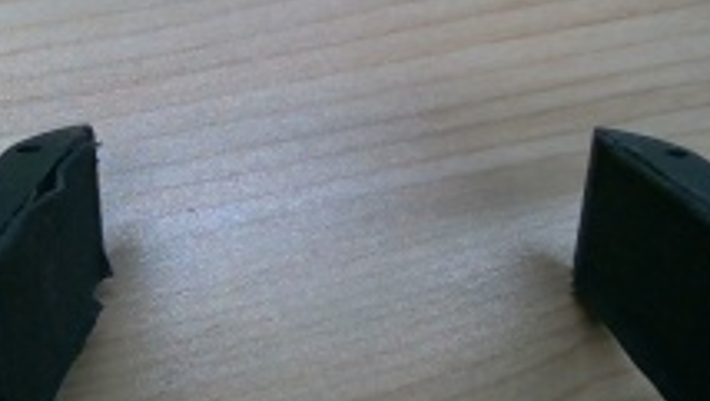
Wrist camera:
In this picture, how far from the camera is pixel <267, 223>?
Roughly 11.0 cm.
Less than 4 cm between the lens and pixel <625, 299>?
No
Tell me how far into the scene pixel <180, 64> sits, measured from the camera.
It's roughly 12.0 cm from the lens.
